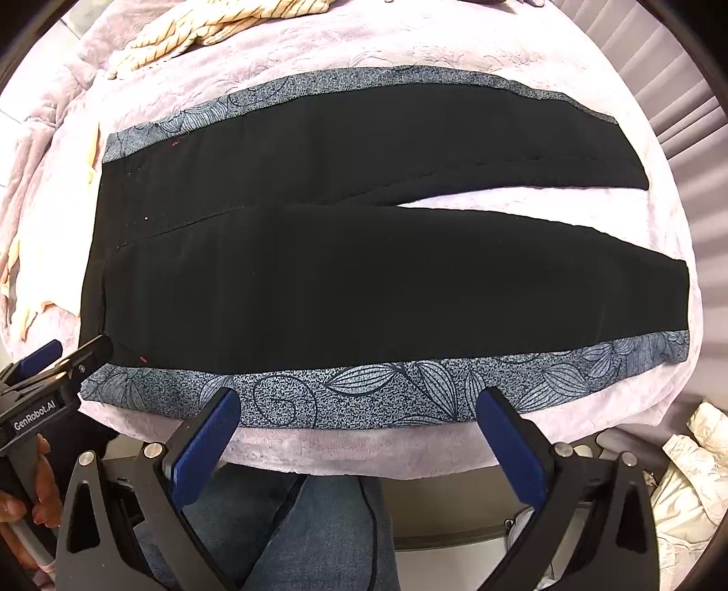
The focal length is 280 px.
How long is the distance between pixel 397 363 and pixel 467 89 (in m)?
0.31

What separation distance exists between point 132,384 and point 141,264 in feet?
0.43

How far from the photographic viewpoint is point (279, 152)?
233 millimetres

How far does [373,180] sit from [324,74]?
0.561ft

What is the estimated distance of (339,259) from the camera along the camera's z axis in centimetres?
21.1

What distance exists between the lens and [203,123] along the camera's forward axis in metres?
0.25

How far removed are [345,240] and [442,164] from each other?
0.12 metres

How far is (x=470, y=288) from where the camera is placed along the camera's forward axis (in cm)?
20.5

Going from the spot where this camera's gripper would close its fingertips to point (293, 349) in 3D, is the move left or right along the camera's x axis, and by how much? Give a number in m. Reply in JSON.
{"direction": "left", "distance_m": 0.050}

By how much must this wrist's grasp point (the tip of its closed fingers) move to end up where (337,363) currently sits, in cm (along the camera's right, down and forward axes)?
(-1.6, 0.4, 7.8)

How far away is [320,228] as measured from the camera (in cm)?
21.3

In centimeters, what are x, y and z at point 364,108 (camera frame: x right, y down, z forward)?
(0.6, -20.8, 23.5)

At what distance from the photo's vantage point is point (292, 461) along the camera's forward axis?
0.22 metres

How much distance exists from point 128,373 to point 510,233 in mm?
401

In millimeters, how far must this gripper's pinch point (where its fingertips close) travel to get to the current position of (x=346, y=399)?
83

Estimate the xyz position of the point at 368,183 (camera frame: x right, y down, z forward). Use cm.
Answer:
(0.9, -10.7, 22.1)

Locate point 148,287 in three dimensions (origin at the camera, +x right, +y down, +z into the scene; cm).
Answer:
(-21.6, -2.3, 22.8)

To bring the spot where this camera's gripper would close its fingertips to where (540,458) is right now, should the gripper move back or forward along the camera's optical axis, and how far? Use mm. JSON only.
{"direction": "back", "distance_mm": 67}

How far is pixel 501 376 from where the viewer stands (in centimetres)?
19.8

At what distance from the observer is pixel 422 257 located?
208 millimetres

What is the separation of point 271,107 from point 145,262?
0.735 feet

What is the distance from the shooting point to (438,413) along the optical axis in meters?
0.20
